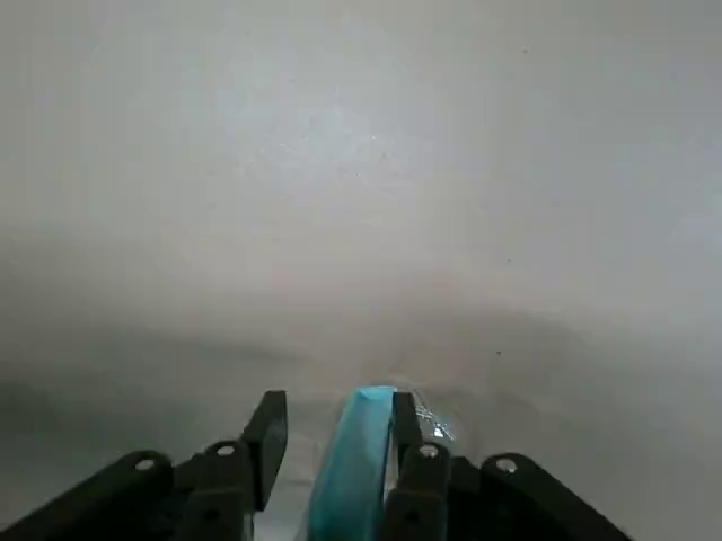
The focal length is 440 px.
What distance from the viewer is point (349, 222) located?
0.256 m

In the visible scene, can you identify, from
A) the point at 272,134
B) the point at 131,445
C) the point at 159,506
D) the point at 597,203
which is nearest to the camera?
the point at 159,506

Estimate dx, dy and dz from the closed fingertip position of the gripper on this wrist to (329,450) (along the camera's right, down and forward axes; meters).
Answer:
(-0.004, 0.014, 0.007)

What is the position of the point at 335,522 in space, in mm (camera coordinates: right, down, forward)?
(-8, 74, 131)

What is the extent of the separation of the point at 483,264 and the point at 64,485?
1.032 ft

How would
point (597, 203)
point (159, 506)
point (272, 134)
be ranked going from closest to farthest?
point (159, 506), point (597, 203), point (272, 134)

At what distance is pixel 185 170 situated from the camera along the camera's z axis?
0.268 m

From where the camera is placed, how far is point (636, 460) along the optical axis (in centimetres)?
24.3

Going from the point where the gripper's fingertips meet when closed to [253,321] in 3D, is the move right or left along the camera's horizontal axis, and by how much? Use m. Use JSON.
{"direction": "left", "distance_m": 0.059}

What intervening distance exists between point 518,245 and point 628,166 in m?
0.070

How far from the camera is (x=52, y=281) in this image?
11.27 inches

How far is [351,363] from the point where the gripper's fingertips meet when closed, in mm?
106

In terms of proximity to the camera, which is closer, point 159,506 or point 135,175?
point 159,506

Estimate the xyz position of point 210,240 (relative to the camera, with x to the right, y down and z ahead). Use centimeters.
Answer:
(-9.4, -2.2, 26.9)

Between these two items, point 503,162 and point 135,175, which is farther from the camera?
point 135,175

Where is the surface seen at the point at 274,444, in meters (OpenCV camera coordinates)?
(-0.029, 0.055, 0.143)

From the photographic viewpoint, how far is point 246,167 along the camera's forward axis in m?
0.262

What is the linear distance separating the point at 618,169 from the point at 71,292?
0.339m

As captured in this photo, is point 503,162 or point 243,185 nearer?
point 503,162

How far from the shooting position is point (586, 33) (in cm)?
23.0

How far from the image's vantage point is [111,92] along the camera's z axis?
10.66 inches

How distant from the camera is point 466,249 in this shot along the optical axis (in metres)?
0.248

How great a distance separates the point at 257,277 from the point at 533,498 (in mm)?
207

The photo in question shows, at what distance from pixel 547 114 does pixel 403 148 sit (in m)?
0.080

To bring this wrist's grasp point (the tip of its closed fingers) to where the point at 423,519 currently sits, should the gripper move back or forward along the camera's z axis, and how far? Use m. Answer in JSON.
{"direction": "back", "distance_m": 0.079}

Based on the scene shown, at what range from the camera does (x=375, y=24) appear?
245 mm

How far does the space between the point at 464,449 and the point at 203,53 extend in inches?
11.10
